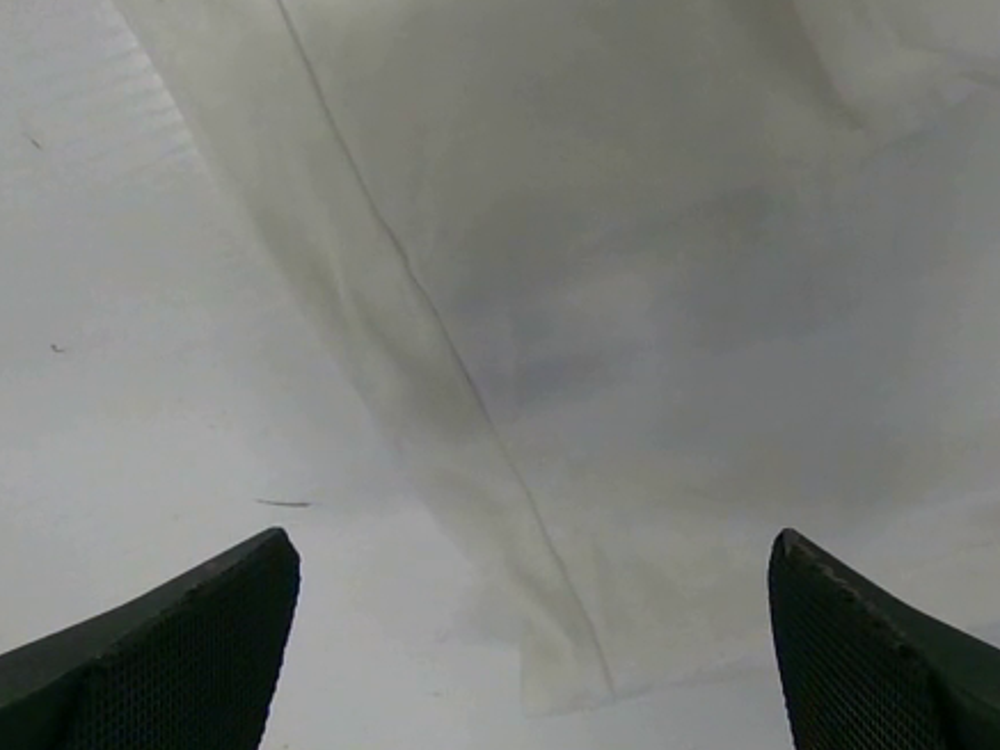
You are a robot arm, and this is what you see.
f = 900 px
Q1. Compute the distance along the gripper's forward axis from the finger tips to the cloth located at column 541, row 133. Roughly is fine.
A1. Looks like 6 centimeters.

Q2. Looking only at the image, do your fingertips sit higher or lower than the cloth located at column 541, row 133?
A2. In the image, the fingertips appear lower than the cloth located at column 541, row 133.

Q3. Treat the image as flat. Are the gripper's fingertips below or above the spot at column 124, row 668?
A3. The gripper's fingertips appear above the spot at column 124, row 668 in the image.

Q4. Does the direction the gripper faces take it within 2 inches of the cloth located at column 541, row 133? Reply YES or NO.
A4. YES

